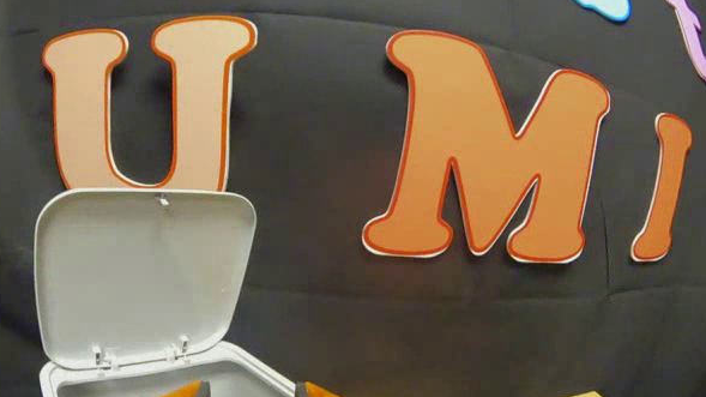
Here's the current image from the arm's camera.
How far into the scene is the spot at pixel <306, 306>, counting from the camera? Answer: Roughly 539 millimetres
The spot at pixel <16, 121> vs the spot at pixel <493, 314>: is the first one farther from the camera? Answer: No
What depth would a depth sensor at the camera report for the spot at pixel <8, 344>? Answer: Roughly 459 millimetres
